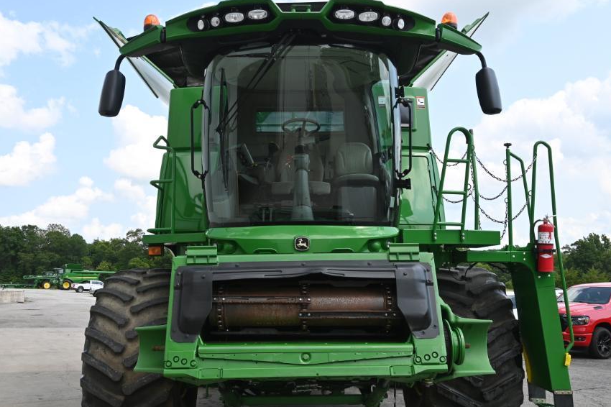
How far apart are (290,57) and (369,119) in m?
0.77

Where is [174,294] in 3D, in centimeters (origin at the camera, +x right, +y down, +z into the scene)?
(-82, 57, 389)

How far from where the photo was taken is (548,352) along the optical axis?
4860 millimetres

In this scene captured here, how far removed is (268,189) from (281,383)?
1.45 metres

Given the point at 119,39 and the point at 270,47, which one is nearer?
the point at 270,47

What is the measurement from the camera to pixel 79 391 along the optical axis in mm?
8056

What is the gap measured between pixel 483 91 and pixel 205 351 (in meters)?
2.93

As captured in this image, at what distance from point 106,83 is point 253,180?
140 centimetres

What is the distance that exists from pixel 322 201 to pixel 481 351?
61.1 inches

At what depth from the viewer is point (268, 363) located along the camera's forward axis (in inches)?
144

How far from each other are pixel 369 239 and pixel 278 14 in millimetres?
1755

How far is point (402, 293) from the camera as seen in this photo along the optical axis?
385cm

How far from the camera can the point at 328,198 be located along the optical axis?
4731mm

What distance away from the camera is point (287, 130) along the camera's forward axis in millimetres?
4867

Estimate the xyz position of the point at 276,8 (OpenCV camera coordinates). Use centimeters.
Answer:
(-21, -140, 454)

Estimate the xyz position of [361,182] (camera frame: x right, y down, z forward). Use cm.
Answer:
(43, -16, 477)

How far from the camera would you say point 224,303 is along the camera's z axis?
3900mm

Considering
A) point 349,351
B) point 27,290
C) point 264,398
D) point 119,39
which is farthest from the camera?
point 27,290

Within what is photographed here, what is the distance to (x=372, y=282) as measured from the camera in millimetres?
3997

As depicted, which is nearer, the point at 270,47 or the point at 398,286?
the point at 398,286

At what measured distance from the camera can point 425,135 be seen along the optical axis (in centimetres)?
696

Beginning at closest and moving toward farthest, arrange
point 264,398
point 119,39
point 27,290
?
1. point 264,398
2. point 119,39
3. point 27,290
